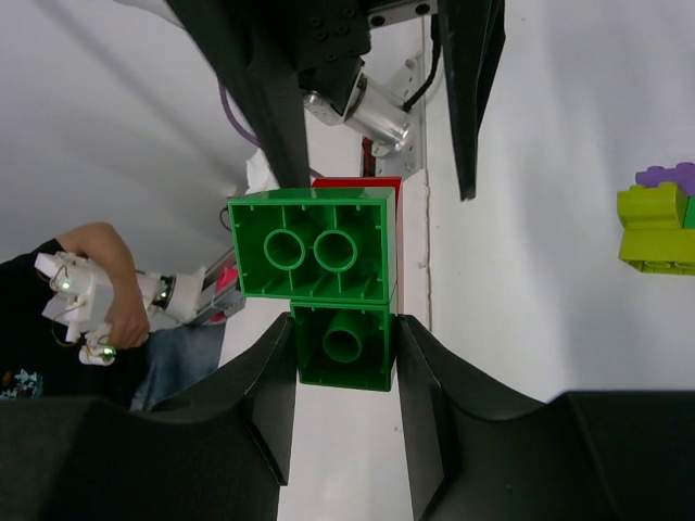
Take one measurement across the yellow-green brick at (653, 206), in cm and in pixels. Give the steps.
Physical span ≈ 2.3 cm
Edge pixels: (653, 188), (653, 228)
Span in the image = 228 - 188 = 40 px
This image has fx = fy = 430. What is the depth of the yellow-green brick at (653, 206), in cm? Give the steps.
Depth = focal length × physical span / span in the image = 430 × 2.3 / 40 = 24.7 cm
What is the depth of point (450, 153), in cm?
47.7
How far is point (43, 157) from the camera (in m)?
1.230
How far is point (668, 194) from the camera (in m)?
0.235
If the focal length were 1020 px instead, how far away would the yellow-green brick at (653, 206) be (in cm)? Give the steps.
Depth = focal length × physical span / span in the image = 1020 × 2.3 / 40 = 58.6 cm
